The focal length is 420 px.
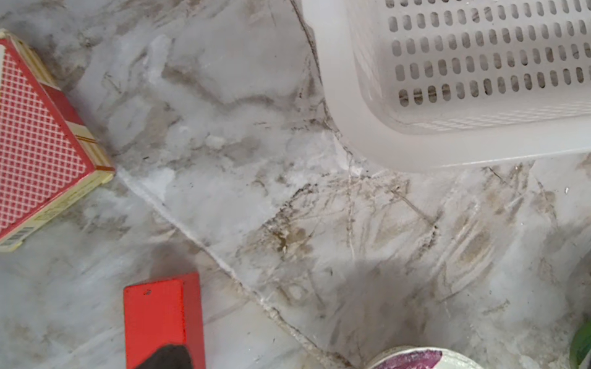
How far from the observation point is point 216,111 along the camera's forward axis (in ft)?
0.879

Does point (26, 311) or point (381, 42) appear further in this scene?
point (26, 311)

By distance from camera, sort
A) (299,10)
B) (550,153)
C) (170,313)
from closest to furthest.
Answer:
(550,153) < (170,313) < (299,10)

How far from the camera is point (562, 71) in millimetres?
238

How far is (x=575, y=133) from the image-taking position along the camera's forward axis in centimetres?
14.2

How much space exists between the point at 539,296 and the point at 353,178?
0.440ft

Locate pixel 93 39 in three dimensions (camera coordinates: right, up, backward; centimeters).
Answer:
(-11.8, 8.4, -27.9)

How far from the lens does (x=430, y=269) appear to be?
0.248m

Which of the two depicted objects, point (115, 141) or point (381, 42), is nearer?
point (381, 42)

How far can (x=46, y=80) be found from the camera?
269mm

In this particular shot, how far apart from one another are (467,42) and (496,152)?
133mm

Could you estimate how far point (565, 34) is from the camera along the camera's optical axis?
237 millimetres

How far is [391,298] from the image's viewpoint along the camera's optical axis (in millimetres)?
250

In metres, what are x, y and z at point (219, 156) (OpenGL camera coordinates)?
(-0.042, 0.017, -0.266)

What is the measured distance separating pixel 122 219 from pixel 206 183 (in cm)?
4.8

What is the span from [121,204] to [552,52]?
0.280 metres

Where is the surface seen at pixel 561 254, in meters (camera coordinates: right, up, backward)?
(0.167, -0.043, -0.239)

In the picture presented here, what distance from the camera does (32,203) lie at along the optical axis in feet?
0.839

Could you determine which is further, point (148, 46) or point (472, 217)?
point (148, 46)

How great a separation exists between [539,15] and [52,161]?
11.88 inches

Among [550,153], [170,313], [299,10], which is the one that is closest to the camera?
[550,153]

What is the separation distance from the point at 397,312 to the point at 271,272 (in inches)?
3.03

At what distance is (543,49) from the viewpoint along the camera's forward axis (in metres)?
0.238
